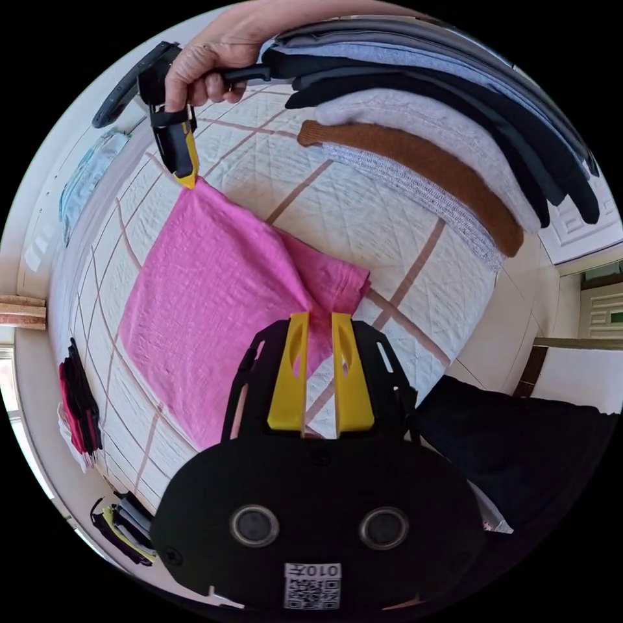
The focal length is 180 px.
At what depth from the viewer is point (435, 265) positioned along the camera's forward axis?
284mm

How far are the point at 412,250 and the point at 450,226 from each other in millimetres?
115

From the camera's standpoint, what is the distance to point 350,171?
31.1 centimetres

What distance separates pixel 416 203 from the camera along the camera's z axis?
0.291m

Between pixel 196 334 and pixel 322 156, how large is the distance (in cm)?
45.7

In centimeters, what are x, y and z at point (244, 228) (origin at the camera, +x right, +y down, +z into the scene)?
(-11.7, -15.1, 27.0)

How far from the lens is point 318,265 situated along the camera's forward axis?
27.3 cm

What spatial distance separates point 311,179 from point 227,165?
0.796 ft

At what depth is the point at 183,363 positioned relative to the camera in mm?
275

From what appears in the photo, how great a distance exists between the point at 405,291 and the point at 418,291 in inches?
1.06

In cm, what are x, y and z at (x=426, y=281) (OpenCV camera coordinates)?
(20.0, -6.5, 28.6)

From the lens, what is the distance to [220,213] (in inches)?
10.82

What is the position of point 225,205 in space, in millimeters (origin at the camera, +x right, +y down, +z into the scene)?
(-163, -205, 270)

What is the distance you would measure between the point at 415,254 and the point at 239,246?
0.308 meters

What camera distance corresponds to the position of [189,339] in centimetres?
27.6

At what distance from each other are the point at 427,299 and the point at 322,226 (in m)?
0.233

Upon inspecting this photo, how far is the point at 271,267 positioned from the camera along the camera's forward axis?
0.265 meters

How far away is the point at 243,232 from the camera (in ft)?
0.892
